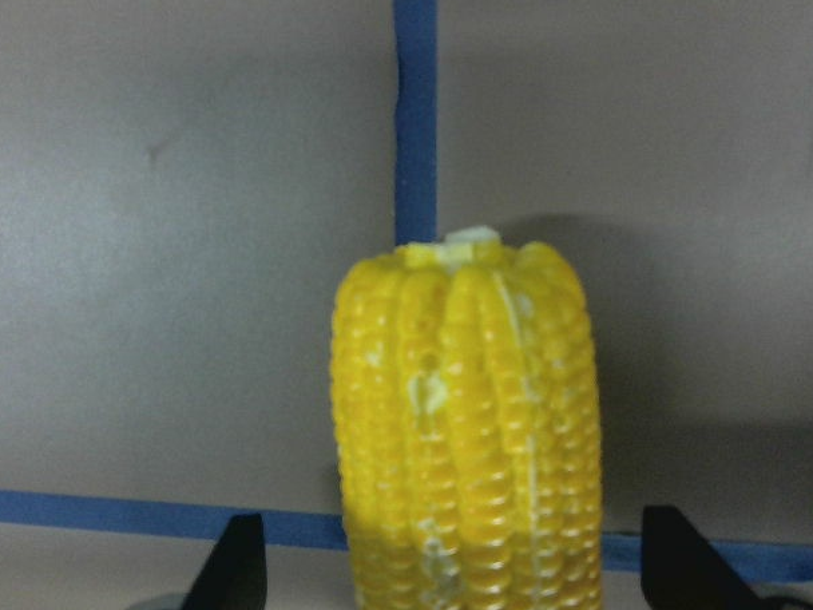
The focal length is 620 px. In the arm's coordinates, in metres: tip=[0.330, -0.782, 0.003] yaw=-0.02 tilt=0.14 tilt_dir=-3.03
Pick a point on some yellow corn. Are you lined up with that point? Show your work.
Yellow corn: at (467, 410)
Going straight down, the gripper lands at: (448, 524)
Gap right in the image ≈ 0.007 m
Gap up in the image ≈ 0.046 m
Image right, in the arm's axes = (cos(yaw), sin(yaw)) = (cos(-0.02), sin(-0.02)) = (1.000, -0.020)
Image up, in the arm's axes = (-sin(yaw), cos(yaw)) = (0.020, 1.000)
Move = gap right * image right + gap up * image up = 0.007 * (1.000, -0.020) + 0.046 * (0.020, 1.000) = (0.008, 0.046) m
New position = tip + move = (0.330, -0.782) + (0.008, 0.046) = (0.338, -0.736) m
Length of the move = sqrt(0.008^2 + 0.046^2) = 0.047 m
Lined up (within 0.02 m)? 0.047 >= 0.02, so no
